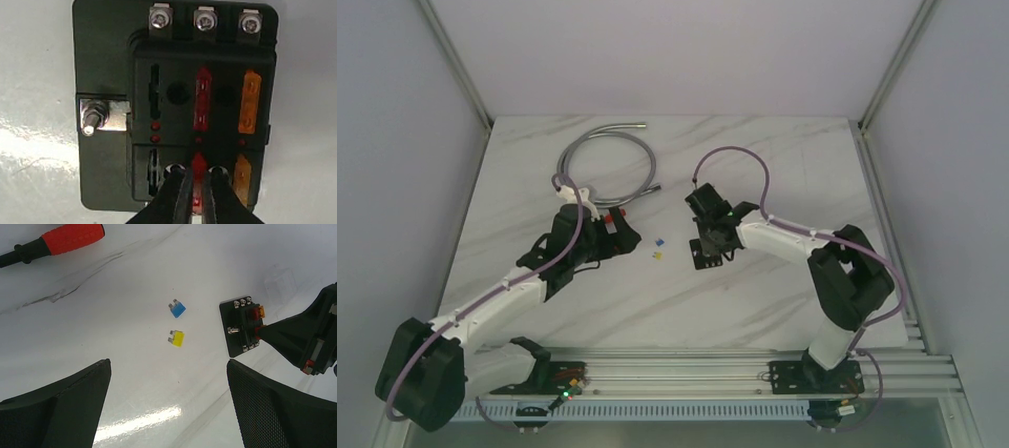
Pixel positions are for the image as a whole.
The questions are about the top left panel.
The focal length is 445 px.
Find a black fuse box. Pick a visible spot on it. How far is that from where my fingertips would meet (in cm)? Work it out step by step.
Where the fingertips would meet: at (188, 179), depth ≈ 14.9 cm
Black fuse box: at (106, 158), depth ≈ 17.0 cm
Ahead = object depth - fingertip depth = 17.0 - 14.9 = 2.1 cm
Right of the fingertips ≈ -3.2 cm
Down from the fingertips ≈ -0.5 cm
Distance = sqrt(ahead^2 + right^2 + down^2) = sqrt(2.1^2 + (-3.2)^2 + (-0.5)^2) = 3.9 cm
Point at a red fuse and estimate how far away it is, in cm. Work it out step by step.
Position in the image: (201, 99)
Opposite edges: (200, 132), (204, 67)
Apparent span = sqrt((204 - 200)^2 + (132 - 67)^2) = 65 px
True span ≈ 2.2 cm
Distance = focal length * true span / apparent span = 445 * 2.2 / 65 = 15.1 cm
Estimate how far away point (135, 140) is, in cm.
15.1
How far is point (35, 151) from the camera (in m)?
0.174
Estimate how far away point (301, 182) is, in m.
0.181
